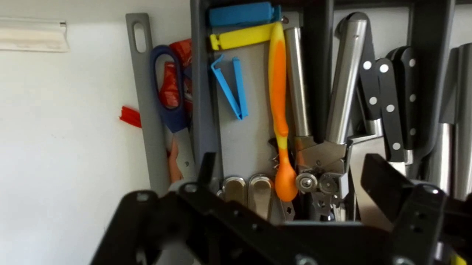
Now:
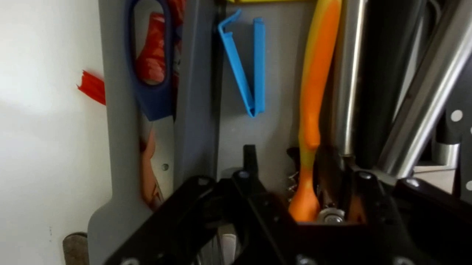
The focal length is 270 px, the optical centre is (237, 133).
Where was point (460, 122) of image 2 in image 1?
[376, 104]
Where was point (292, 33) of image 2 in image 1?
[259, 63]
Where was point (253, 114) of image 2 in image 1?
[241, 118]
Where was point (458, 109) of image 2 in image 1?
[373, 96]
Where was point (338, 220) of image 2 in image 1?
[309, 181]
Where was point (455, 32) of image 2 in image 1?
[348, 52]
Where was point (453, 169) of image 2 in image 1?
[381, 136]
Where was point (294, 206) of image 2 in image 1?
[278, 178]
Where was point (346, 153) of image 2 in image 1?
[307, 134]
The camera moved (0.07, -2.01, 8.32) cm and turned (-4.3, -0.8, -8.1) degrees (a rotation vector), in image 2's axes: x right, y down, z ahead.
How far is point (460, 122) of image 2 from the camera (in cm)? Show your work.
Match in image 1: (376, 104)
Lens distortion: small
With the camera's turn undone = (376, 104) rotated by (4.3, 0.8, 8.1) degrees = (386, 104)
Parallax in x = 386 − 460 = -74 px
Pixels from centre = 386 − 237 = 149 px
Depth = (focal length × move right − pixels from centre × move ahead) / parallax = (270 × 0.07 − 149 × 8.32) / (-74) = (18.9 − 1239.68) / (-74) = -1220.78 / (-74) = 16.5 cm
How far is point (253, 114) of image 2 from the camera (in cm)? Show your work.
Match in image 1: (241, 118)
Lens distortion: small
With the camera's turn undone = (241, 118) rotated by (4.3, 0.8, 8.1) degrees = (248, 99)
Parallax in y = 99 − 114 = -15 px
Pixels from centre = 99 − 133 = -34 px
Depth = (focal length × move down − pixels from centre × move ahead) / parallax = (270 × (-2.01) − (-34) × 8.32) / (-15) = (-542.7 − (-282.88)) / (-15) = -259.82 / (-15) = 17.3 cm
